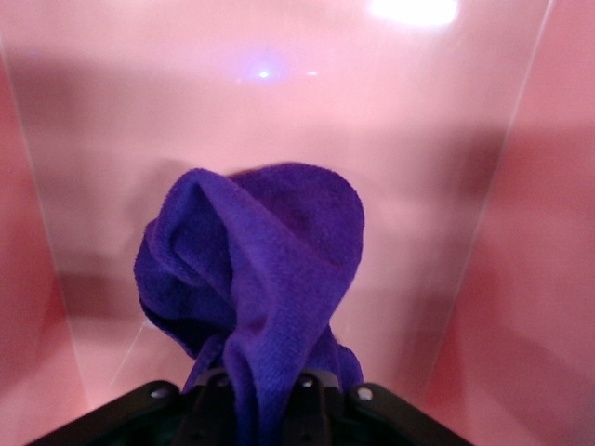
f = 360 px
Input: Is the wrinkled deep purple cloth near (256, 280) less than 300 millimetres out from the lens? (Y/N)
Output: Y
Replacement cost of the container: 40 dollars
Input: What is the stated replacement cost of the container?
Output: 40 dollars
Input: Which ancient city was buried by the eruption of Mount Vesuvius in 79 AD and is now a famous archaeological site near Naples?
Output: Pompeii
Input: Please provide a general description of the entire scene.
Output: A dark gripper at the bottom of the view holds a bunched purple cloth. Behind it are the smooth pink surfaces of what appears to be a bin or similar container, with bright reflections near the top.
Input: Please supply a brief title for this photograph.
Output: Purple Cloth Against Pink Surfaces
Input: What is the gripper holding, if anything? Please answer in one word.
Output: Cloth
